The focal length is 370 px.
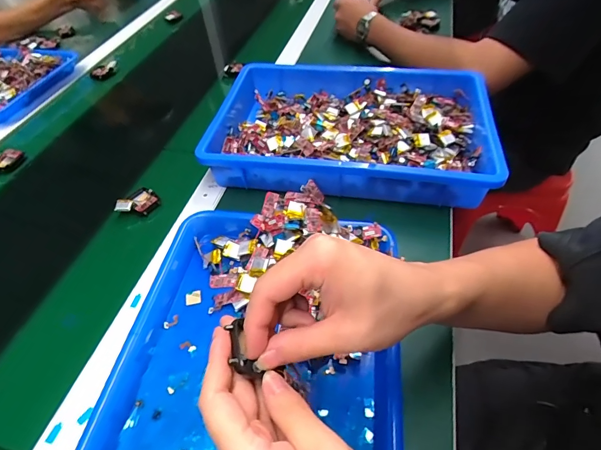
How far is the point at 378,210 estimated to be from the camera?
481 mm

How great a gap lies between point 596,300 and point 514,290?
0.06 meters

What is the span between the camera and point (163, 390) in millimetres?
336

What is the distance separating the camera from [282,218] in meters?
0.40

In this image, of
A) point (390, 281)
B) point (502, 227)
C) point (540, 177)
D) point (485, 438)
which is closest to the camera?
point (390, 281)

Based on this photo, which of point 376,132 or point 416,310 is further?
point 376,132

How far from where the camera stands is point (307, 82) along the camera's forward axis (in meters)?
0.61

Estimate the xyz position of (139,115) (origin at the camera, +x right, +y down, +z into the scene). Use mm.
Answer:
(-571, -387, 1315)

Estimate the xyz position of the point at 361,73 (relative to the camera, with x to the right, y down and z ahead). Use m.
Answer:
(0.094, -0.237, 0.583)

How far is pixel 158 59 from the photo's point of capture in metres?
1.20

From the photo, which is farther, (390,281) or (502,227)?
(502,227)

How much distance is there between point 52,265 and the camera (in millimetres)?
973

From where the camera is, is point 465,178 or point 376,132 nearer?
point 465,178

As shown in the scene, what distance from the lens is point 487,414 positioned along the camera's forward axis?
40.4 cm

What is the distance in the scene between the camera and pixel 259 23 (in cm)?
143.0

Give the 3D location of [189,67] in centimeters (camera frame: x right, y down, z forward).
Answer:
(-37.9, -53.8, 126.7)

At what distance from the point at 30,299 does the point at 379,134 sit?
0.97 m

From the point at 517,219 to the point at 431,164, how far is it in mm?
930

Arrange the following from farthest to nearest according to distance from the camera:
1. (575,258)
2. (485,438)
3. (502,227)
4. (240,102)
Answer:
(502,227) → (240,102) → (485,438) → (575,258)

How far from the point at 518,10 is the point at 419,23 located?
11.89 inches

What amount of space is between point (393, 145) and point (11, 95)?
70.0 cm

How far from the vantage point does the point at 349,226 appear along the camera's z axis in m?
0.42

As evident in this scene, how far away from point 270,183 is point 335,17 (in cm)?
46.5
